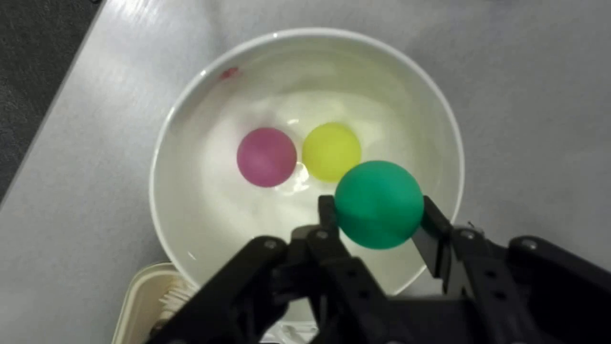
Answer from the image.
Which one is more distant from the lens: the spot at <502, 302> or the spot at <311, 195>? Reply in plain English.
I think the spot at <311, 195>.
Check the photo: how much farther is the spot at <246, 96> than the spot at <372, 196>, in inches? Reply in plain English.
It's 2.6 in deeper.
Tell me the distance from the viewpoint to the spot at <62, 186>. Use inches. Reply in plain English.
Roughly 10.0 in.
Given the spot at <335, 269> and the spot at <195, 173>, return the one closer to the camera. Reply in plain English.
The spot at <335, 269> is nearer the lens.
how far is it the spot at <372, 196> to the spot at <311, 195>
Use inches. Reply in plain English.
Somewhere around 4.5 in.
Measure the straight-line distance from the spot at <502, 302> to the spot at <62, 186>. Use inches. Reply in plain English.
Just about 11.1 in.
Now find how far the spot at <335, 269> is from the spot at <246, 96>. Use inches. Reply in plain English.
It's about 5.8 in.
